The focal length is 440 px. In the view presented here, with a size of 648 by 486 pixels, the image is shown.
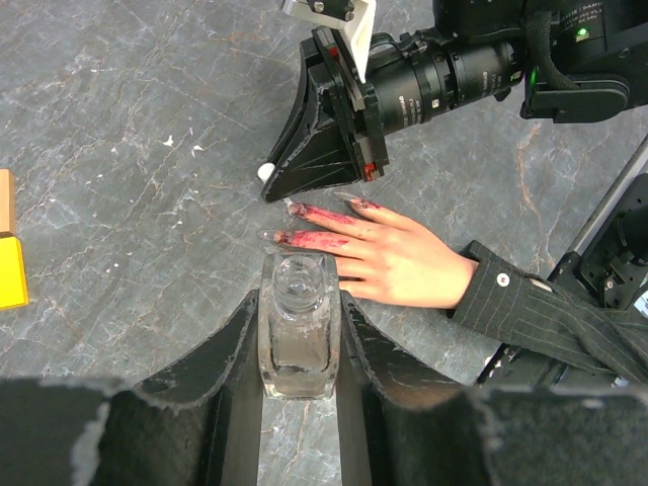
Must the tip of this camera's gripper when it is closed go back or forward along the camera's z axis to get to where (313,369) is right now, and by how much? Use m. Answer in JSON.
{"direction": "back", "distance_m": 0.025}

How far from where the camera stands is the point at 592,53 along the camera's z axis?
0.860ft

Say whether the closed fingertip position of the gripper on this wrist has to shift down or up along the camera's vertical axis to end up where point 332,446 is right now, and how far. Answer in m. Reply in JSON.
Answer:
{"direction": "down", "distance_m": 0.145}

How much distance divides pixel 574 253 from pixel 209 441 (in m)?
0.532

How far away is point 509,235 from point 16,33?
1.659ft

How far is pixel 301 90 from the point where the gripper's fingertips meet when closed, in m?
0.214

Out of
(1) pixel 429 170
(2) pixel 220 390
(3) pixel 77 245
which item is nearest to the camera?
(2) pixel 220 390

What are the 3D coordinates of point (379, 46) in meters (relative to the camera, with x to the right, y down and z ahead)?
(0.037, -0.134, 0.300)

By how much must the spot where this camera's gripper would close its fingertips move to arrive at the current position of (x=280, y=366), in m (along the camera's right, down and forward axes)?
(-0.004, 0.016, -0.025)

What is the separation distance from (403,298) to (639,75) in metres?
0.219

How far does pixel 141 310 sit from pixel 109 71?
0.216m

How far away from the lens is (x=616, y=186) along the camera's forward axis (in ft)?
1.806

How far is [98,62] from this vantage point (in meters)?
0.380

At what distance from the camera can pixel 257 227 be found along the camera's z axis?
38.5 centimetres

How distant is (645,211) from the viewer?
0.490 metres

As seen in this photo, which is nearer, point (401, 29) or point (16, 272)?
point (16, 272)

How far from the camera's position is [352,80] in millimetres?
274

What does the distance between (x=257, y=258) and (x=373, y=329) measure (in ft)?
0.909

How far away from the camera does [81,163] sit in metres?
0.350

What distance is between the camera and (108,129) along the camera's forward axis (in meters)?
0.366

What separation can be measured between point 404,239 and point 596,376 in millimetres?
259

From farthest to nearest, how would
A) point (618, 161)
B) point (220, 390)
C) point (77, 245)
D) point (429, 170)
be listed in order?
point (618, 161), point (429, 170), point (77, 245), point (220, 390)

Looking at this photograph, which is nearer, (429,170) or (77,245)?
(77,245)

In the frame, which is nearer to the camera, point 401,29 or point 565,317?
point 565,317

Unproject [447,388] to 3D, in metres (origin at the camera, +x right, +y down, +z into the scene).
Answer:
(0.020, 0.023, 0.071)

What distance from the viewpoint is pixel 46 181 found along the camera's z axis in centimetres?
33.8

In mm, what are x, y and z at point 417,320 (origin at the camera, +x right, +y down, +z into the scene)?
(86, 72, 409)
